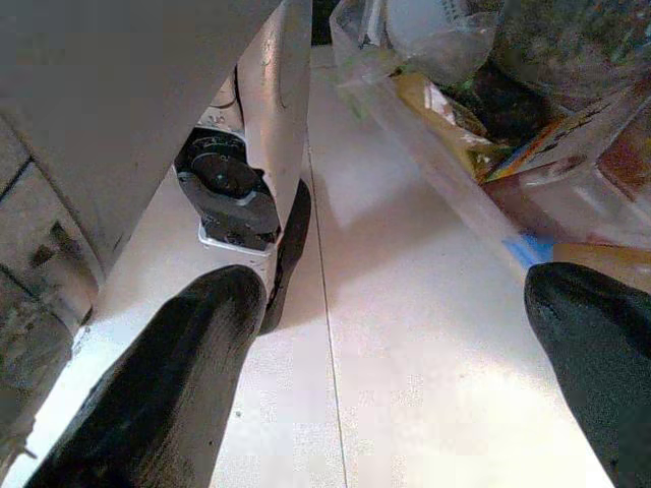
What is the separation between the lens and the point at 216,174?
262mm

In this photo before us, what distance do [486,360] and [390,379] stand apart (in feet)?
0.403

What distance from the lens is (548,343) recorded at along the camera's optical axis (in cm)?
9.3

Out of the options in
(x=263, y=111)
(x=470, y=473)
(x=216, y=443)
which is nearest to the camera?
(x=216, y=443)

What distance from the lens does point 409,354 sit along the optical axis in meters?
0.528

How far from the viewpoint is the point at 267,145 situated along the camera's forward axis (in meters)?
0.237

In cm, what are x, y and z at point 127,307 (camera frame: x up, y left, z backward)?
(-9.1, 26.5, -55.0)

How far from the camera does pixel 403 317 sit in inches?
21.10

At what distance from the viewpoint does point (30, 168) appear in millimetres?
83

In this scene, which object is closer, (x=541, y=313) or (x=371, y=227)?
(x=541, y=313)

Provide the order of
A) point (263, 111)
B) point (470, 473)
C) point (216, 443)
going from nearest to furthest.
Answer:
point (216, 443), point (263, 111), point (470, 473)

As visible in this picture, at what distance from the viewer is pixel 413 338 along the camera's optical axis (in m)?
0.530

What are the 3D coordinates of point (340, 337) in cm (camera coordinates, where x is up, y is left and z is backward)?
(-12.8, -1.9, -54.2)

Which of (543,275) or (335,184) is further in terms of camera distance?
(335,184)

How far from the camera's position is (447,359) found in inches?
20.37

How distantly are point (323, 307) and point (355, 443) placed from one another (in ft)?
0.581

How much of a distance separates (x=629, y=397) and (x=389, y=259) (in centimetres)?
48.3

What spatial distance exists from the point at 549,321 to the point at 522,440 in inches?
19.81

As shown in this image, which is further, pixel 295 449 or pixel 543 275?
pixel 295 449

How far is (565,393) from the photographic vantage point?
9.0 centimetres

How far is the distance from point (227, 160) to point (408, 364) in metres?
0.384

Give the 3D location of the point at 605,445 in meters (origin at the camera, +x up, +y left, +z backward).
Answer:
(-0.039, -0.052, -0.077)

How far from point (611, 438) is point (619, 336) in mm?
22
